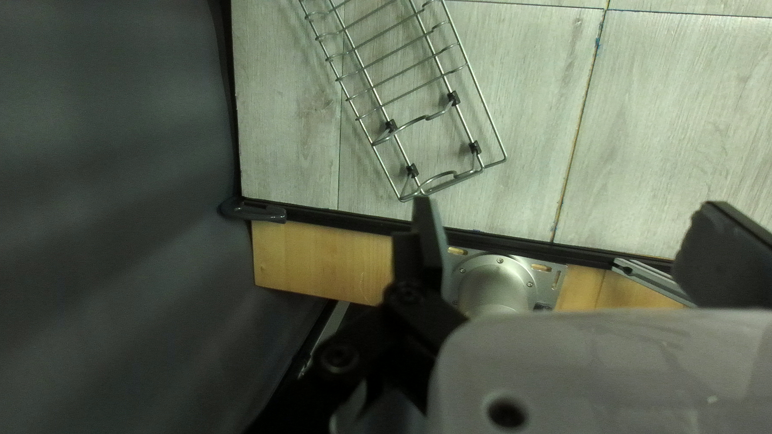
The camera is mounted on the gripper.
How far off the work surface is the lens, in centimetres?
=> Around 58.6cm
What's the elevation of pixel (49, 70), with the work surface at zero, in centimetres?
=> Around 25.9cm
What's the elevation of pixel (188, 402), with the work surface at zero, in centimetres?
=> Around 21.7cm
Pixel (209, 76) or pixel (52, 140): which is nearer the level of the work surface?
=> Pixel (209, 76)
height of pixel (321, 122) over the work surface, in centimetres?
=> Around 0.0cm
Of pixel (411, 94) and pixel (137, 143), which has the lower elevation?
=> Pixel (411, 94)
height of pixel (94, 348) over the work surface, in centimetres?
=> Around 30.6cm
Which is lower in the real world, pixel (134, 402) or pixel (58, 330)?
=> Pixel (134, 402)
